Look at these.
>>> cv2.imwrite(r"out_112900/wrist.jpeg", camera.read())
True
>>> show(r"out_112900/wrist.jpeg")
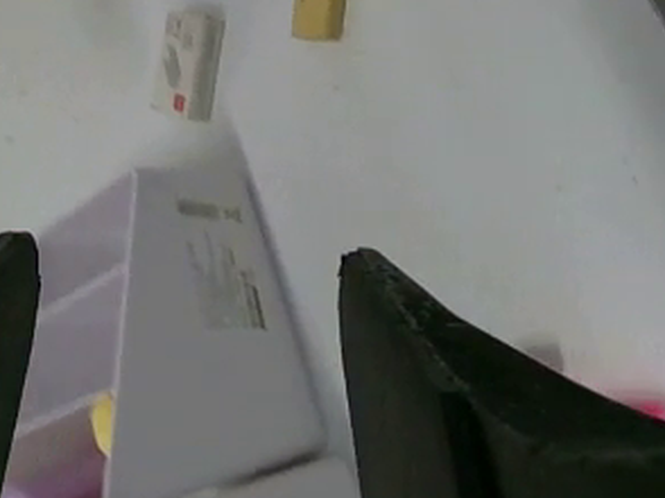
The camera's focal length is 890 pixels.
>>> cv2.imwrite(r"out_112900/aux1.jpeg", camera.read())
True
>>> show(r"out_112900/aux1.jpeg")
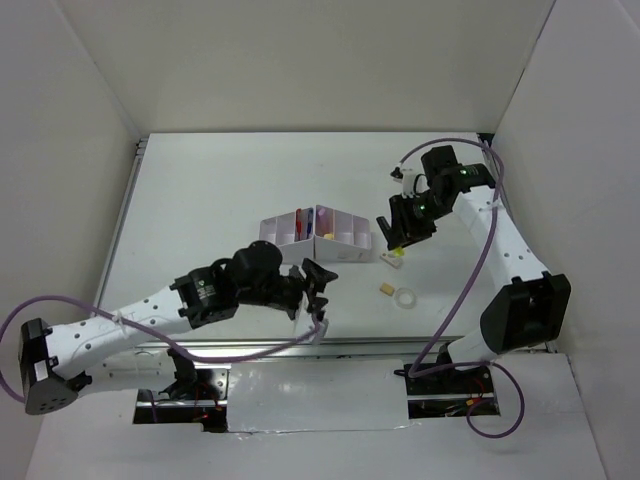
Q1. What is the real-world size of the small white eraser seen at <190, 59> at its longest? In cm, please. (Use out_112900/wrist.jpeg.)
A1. Approximately 5.9 centimeters.

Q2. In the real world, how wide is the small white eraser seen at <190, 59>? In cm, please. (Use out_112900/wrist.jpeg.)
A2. It measures about 3.1 centimeters.

